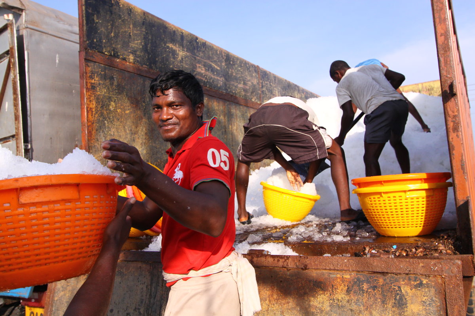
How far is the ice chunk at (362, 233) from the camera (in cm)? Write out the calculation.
Edge pixels: (355, 233), (369, 233)
Real size ~ 11.5 cm
Size in the image = 369 - 355 = 14 px
Focal length ~ 340 px
Distance from the camera = focal length * real size / size in the image = 340 * 11.5 / 14 = 279.3 cm
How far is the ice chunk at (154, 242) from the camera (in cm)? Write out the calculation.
Edge pixels: (142, 250), (160, 250)
Real size ~ 15.2 cm
Size in the image = 160 - 142 = 18 px
Distance from the camera = focal length * real size / size in the image = 340 * 15.2 / 18 = 287.1 cm
